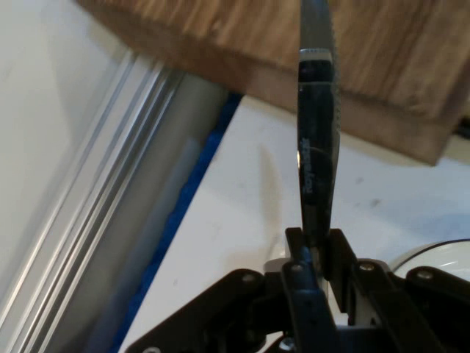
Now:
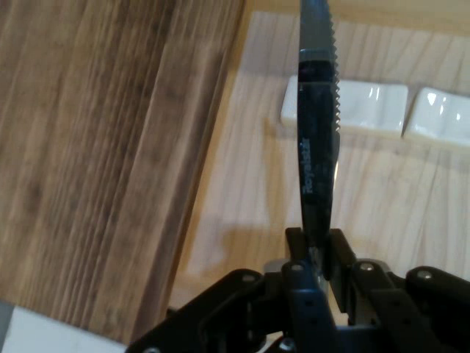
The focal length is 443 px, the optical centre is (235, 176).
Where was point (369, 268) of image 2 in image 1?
on the gripper
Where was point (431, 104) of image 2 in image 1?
out of view
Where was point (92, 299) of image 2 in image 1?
[393, 74]
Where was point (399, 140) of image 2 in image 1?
out of view
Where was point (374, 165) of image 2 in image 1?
out of view
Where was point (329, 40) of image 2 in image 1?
moved
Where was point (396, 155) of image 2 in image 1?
out of view
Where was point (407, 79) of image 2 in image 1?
out of view
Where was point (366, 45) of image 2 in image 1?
out of view
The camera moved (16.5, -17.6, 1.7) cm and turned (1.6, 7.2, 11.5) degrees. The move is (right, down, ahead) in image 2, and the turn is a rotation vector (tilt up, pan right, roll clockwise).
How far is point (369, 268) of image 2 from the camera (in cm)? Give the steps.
In image 1: it moves with the camera, so can't triangulate
Depth by eye ≈ 13.8 cm
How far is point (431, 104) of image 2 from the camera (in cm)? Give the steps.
In image 1: out of view, so can't triangulate
Depth by eye ≈ 38.1 cm
